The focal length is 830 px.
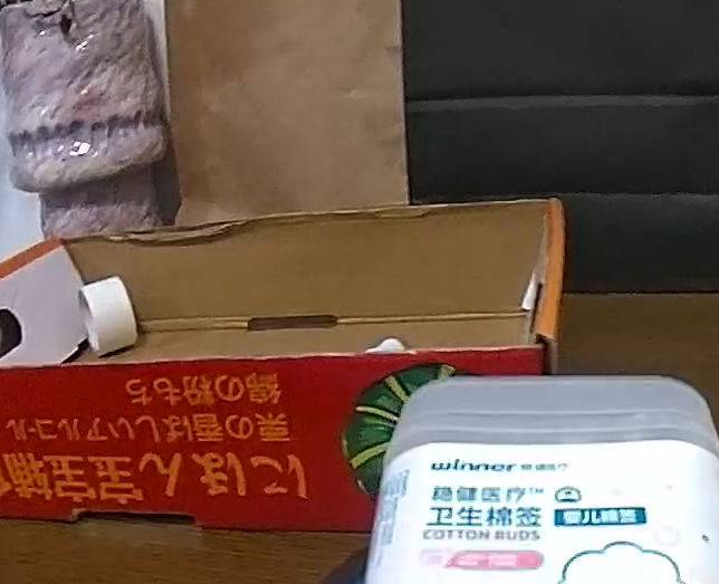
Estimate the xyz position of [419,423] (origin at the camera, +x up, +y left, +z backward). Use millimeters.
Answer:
(-22, -10, -139)

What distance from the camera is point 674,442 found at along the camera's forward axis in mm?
124

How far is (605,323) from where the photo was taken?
46.0 centimetres

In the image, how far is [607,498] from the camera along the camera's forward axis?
0.116 meters

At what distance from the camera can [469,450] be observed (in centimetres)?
13.0

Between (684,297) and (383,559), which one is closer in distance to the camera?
(383,559)

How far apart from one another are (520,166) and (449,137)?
1.95 inches

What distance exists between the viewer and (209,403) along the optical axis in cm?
28.2

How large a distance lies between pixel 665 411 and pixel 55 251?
475mm

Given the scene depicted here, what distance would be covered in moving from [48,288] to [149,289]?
0.068m

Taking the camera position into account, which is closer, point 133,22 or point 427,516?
point 427,516

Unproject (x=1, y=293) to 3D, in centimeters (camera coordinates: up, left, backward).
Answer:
(0.4, 21.7, -46.8)

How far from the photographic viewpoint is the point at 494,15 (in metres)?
0.497

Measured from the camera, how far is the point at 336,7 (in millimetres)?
573

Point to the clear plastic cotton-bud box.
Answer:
(548, 571)

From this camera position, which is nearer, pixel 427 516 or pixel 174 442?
pixel 427 516

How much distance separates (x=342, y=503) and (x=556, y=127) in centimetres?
30.6

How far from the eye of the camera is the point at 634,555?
106 mm
